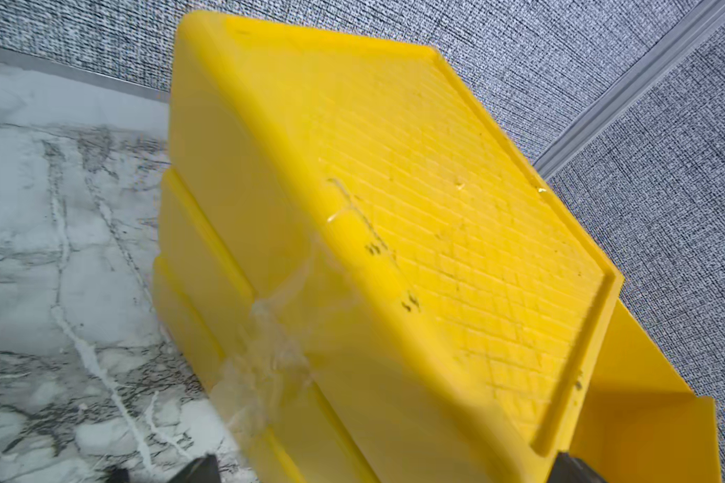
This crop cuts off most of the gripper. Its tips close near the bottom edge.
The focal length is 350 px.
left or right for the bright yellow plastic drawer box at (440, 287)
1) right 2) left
1
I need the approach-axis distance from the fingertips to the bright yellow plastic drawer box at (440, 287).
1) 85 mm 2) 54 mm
2
